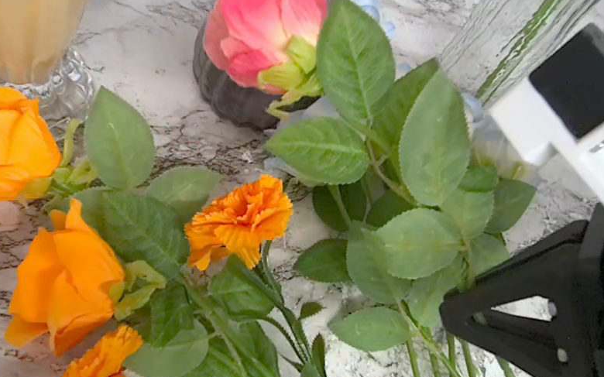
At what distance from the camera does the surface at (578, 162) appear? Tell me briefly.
0.190 meters from the camera.
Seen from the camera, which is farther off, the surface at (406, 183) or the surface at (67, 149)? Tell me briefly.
The surface at (67, 149).
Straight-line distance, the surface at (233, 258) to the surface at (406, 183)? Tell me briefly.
Roughly 0.111 meters in a straight line.
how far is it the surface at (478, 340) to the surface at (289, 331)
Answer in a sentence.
I'd say 0.139 meters.
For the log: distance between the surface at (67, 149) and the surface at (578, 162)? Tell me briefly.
About 0.277 meters.
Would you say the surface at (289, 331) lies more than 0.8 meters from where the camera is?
No.
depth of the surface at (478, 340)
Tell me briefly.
Approximately 0.251 meters.
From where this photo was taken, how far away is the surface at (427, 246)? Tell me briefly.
0.266 meters.
